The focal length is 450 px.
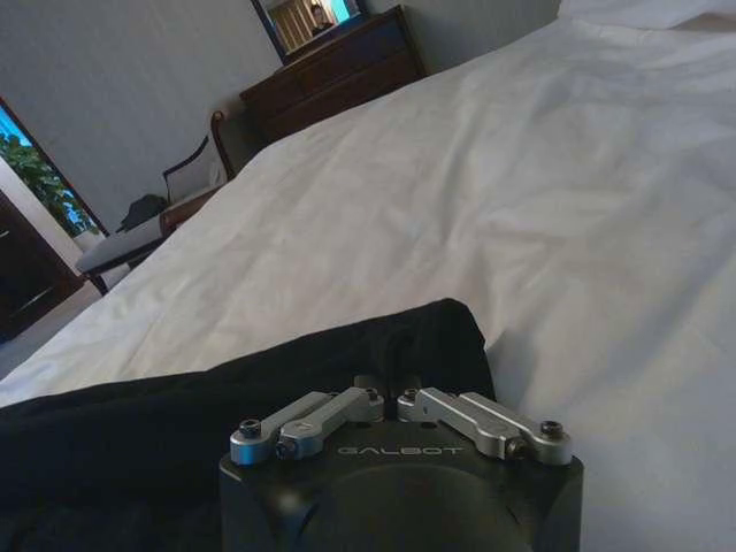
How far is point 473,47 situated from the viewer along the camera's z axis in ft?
10.017

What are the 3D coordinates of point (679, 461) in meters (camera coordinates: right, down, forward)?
(0.119, 0.068, 0.168)

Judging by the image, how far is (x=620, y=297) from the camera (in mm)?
242

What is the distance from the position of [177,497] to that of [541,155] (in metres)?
0.419

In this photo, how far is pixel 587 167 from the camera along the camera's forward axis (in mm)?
387

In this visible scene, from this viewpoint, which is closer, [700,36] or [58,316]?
[700,36]

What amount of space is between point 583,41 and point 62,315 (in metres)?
4.439

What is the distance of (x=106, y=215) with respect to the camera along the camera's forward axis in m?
4.151

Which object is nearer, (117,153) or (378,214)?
(378,214)

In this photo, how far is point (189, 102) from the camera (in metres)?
3.514

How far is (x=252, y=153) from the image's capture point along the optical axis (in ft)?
10.482

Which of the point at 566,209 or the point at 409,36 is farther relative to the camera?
the point at 409,36

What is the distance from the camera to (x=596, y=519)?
0.545 ft

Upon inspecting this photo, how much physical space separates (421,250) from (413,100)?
0.738 m

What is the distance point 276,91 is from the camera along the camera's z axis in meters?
2.910

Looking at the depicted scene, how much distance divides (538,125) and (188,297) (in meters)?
0.455

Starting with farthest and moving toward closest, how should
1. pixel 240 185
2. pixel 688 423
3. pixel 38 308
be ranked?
pixel 38 308, pixel 240 185, pixel 688 423

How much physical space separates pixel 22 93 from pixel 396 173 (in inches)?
172.51

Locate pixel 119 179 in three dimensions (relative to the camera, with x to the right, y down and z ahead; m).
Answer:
(-2.151, -0.880, 3.944)

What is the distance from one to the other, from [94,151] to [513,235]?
436.1 centimetres

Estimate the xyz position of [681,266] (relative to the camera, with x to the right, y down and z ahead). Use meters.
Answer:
(0.172, -0.007, 0.241)

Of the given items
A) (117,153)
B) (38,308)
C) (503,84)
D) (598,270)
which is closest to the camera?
(598,270)

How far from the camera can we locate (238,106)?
294.0cm
